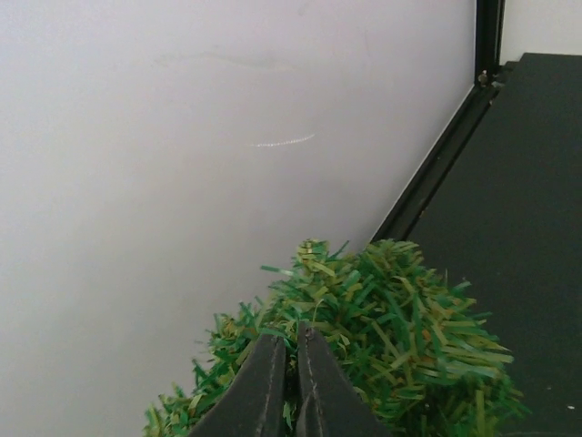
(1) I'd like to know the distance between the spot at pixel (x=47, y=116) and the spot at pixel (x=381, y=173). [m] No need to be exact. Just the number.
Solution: 0.38
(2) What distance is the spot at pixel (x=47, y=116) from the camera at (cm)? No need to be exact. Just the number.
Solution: 18
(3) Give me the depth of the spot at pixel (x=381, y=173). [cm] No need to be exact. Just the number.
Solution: 47
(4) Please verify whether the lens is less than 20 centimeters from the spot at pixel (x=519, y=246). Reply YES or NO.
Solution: NO
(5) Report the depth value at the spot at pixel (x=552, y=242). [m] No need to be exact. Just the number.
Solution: 0.38
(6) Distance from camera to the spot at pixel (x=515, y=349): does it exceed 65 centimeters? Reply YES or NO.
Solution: NO
